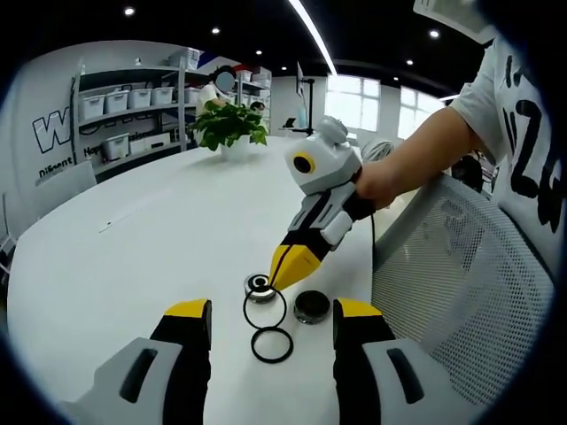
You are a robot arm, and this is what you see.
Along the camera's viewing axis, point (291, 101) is 177.7 in out.
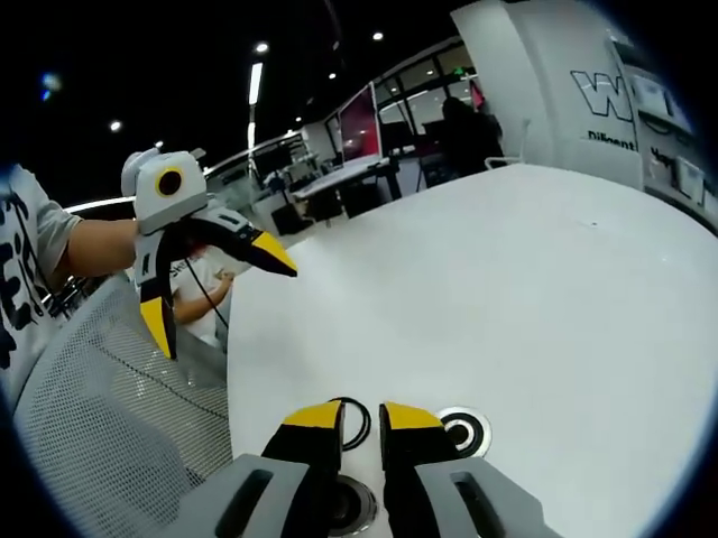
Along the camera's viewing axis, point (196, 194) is 6.8 in out.
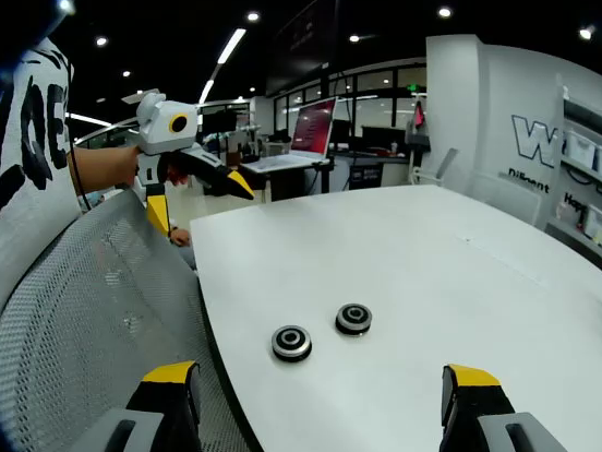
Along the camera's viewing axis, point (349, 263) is 14.6 in out.
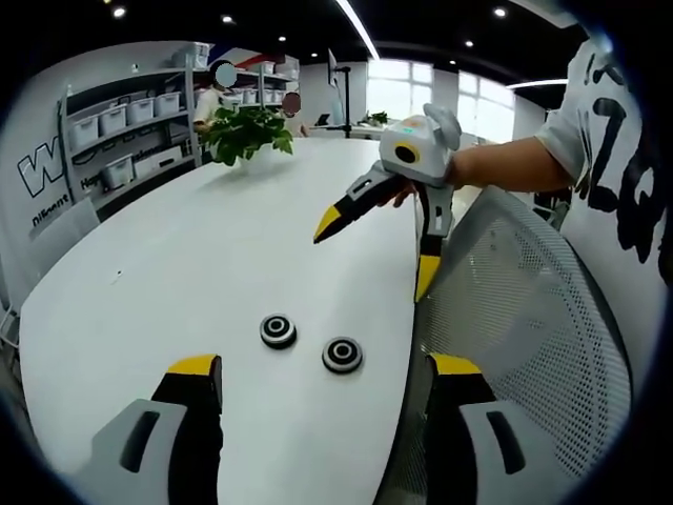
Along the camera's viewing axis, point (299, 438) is 6.3 in out.
